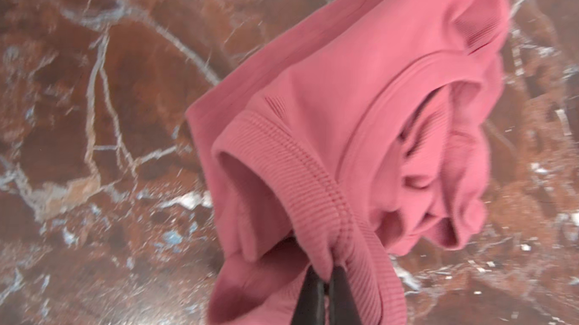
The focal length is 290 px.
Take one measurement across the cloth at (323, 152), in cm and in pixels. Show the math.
True size ≈ 19.9 cm
Endpoints: (195, 145), (489, 163)
Apparent size = √((489 − 195)² + (163 − 145)²) = 295 px
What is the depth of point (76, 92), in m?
0.184
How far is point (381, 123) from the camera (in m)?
0.151
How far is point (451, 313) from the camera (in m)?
0.232
